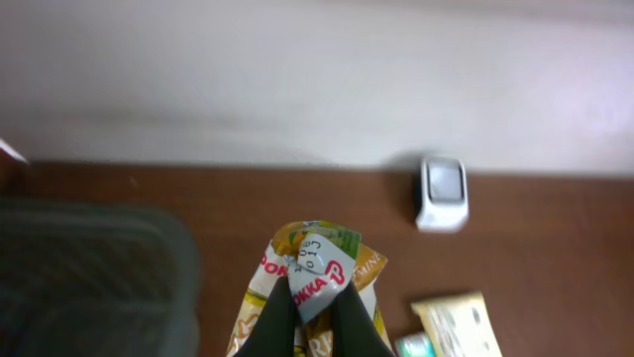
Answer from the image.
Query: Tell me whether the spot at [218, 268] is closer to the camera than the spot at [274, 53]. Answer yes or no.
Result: No.
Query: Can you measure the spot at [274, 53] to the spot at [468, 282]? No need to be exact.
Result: Approx. 52cm.
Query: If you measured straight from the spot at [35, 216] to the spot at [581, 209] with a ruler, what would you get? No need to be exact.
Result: Approx. 111cm.
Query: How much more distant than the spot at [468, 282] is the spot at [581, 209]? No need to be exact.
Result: Approx. 13cm.
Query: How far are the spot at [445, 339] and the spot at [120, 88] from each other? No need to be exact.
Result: Approx. 64cm.
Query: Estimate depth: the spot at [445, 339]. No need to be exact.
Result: Approx. 50cm.
